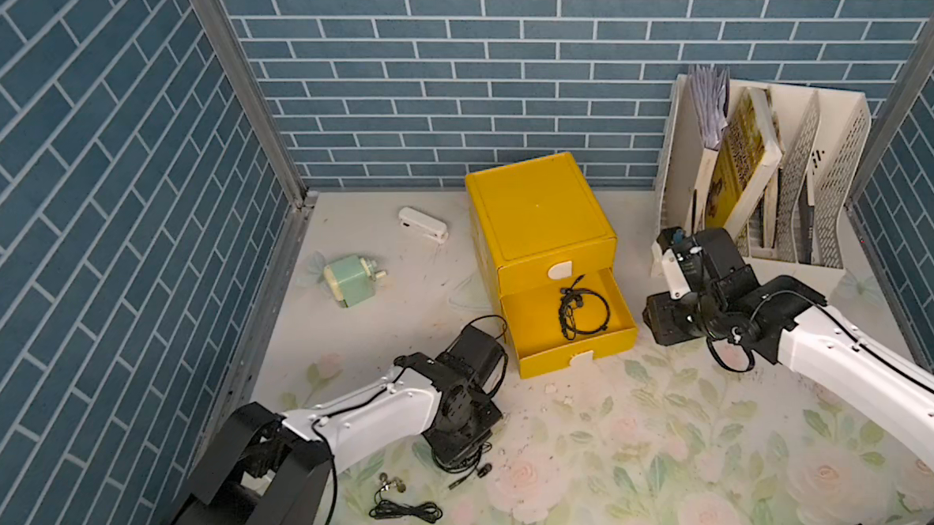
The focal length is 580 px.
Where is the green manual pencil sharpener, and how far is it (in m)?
(352, 281), 1.002 m
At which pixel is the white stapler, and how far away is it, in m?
(434, 228), 1.133 m
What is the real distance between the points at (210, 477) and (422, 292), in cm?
63.1
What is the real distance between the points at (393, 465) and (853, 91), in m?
1.00
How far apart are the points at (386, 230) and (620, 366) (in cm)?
54.2
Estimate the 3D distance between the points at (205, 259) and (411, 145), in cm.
42.8
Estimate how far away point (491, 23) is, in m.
0.98
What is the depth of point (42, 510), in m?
0.64
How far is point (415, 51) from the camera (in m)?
1.02
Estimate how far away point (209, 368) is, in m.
0.96
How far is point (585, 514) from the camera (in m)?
0.83
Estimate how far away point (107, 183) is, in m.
0.73
